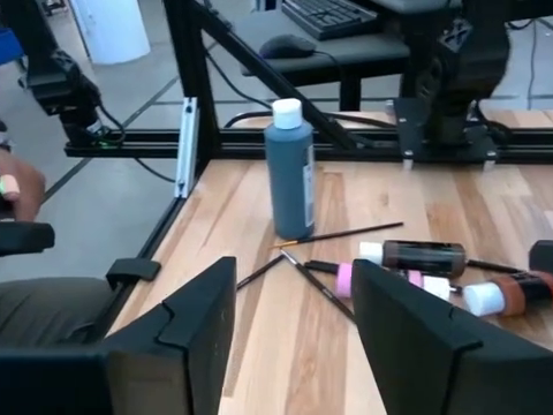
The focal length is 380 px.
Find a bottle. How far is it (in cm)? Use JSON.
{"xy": [288, 134], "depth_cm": 36.8}
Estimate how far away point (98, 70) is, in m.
3.987
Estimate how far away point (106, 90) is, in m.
3.471
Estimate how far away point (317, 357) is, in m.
0.326
